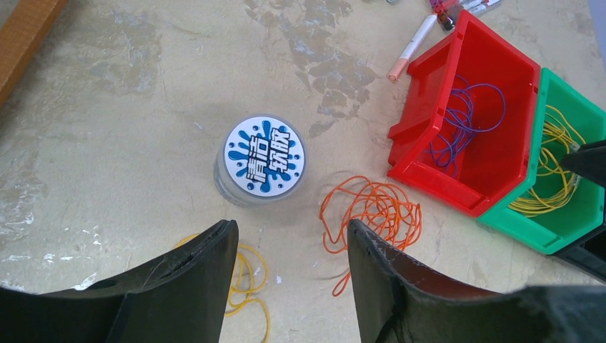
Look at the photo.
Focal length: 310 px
From the look of it, the round printed lid at pixel x=264, y=153 is 8.7 in from the camera.
The real-world width of the round printed lid at pixel x=264, y=153 is close to 2.3 in.
The real width of the red bin at pixel x=472, y=55 is roughly 5.4 in.
The range from the camera to the red bin at pixel x=472, y=55 is 13.5 in.
The depth of the green bin at pixel x=548, y=231 is 13.7 in.
